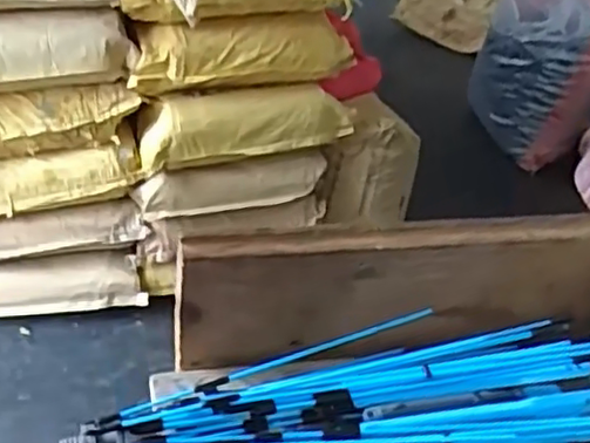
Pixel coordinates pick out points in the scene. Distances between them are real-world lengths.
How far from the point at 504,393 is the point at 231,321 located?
162mm

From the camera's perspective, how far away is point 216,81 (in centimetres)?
135.7

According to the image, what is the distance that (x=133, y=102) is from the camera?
131.7cm

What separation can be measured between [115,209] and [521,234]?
3.483 ft

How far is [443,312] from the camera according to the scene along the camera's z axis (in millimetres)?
496

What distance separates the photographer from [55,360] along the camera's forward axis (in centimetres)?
141.3

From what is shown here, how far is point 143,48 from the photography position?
1.277m

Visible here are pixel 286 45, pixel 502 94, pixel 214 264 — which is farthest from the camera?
pixel 502 94

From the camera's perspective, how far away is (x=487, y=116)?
7.467ft

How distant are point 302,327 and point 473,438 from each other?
0.118 meters

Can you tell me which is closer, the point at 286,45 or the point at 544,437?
the point at 544,437

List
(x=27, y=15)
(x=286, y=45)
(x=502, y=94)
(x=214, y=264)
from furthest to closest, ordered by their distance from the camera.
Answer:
1. (x=502, y=94)
2. (x=286, y=45)
3. (x=27, y=15)
4. (x=214, y=264)

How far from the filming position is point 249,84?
139.1 cm

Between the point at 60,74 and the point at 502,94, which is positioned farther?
the point at 502,94

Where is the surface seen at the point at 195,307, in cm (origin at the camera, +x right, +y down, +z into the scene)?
(-6.1, 5.1, 43.7)

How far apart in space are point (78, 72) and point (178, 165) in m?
0.272

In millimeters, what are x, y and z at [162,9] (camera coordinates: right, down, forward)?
(-236, -376, 1241)

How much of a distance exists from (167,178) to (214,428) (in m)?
1.050

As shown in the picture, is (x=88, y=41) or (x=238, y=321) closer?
(x=238, y=321)

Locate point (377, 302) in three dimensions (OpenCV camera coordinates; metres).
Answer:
(0.050, 0.051, 0.478)

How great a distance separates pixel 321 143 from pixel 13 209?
0.631 metres

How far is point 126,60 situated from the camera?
1257 millimetres

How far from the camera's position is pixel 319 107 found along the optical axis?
1441 mm
